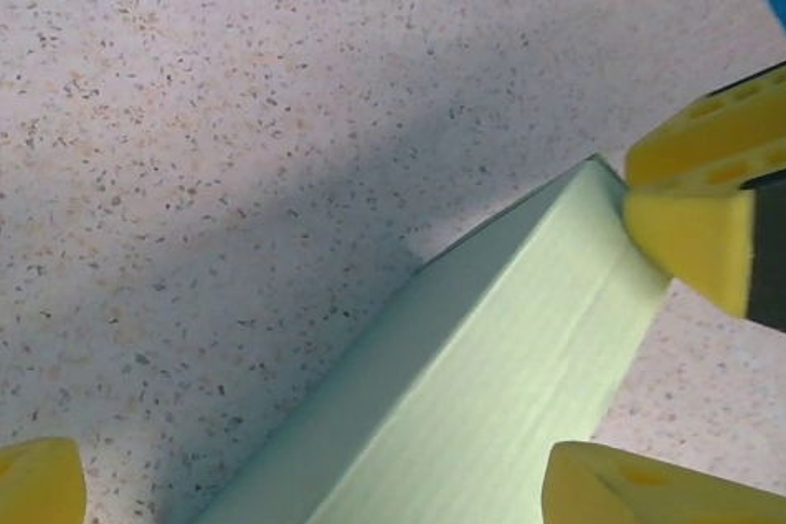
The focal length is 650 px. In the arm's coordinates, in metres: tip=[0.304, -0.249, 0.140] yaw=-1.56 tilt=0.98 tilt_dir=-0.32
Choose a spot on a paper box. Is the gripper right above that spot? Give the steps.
Paper box: pixel (382, 518)
Spot straight below the gripper: (133, 502)
Offset right in the picture ≈ 0.028 m
Offset up in the picture ≈ -0.005 m
Picture right, in the arm's axes = (cos(yaw), sin(yaw)) = (cos(-1.56), sin(-1.56)) = (0.011, -1.000)
Picture up, in the arm's axes = (-sin(yaw), cos(yaw)) = (1.000, 0.011)
Move = offset right × picture right + offset up × picture up = 0.028 × (0.011, -1.000) + (-0.005) × (1.000, 0.011) = (-0.005, -0.028) m
Goal = tip + move = (0.304, -0.249) + (-0.005, -0.028) = (0.299, -0.277) m
Length of the move = √((-0.005)² + (-0.028)²) = 0.028 m
Lined up (within 0.02 m)? 0.028 ≥ 0.02, so no
